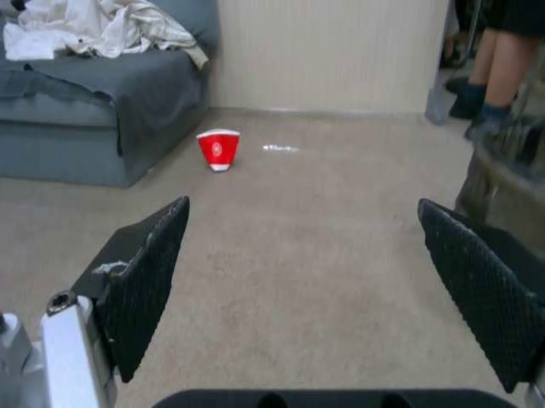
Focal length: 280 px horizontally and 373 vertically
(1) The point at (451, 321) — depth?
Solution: 0.542 m
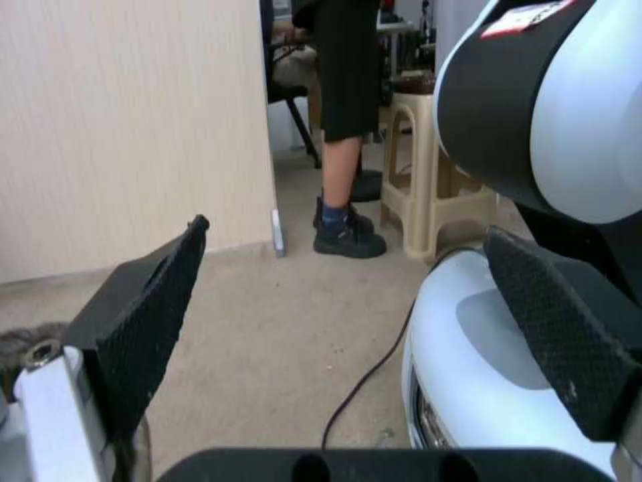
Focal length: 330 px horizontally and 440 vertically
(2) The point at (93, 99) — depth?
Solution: 1.088 m
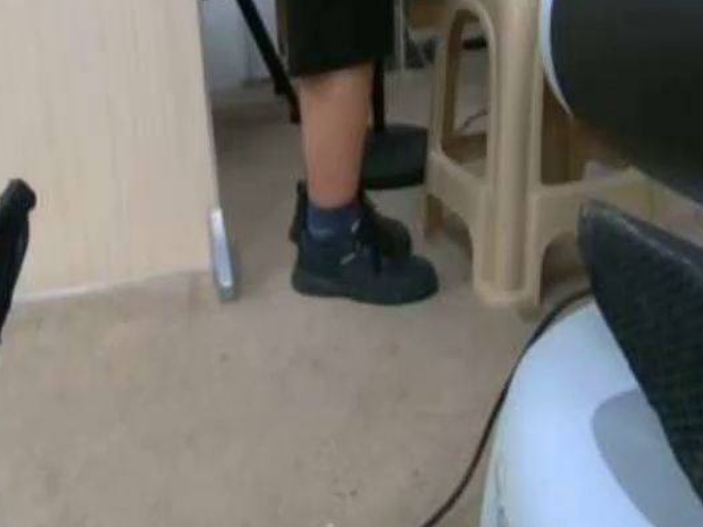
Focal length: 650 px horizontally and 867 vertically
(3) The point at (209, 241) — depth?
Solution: 1.291 m
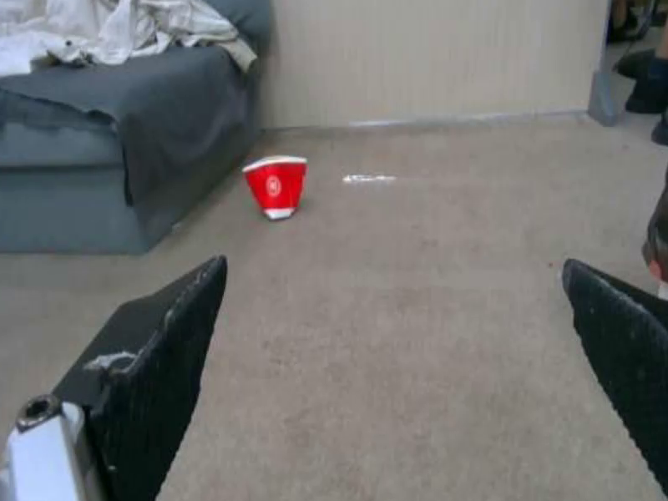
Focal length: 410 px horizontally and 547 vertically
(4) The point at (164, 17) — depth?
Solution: 1.149 m
